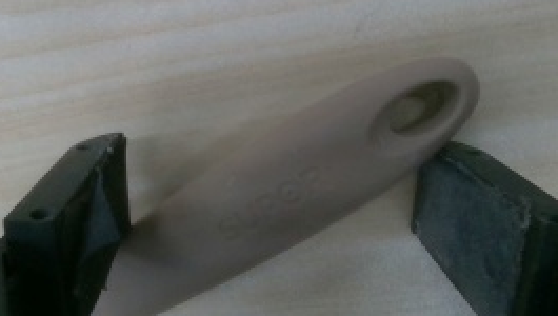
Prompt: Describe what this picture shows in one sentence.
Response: A brownish-grey handle with a hole near its end lies on a pale wood-grain surface between two dark gripper fingers.

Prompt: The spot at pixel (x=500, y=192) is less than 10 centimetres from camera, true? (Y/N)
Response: Y.

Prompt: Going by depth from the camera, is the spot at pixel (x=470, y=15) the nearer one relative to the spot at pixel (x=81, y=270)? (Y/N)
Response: N.

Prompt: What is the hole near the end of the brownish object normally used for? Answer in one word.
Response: Hanging

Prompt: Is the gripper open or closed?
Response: The gripper is open.

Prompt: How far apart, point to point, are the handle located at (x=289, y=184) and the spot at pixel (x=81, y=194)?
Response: 4.9 centimetres.

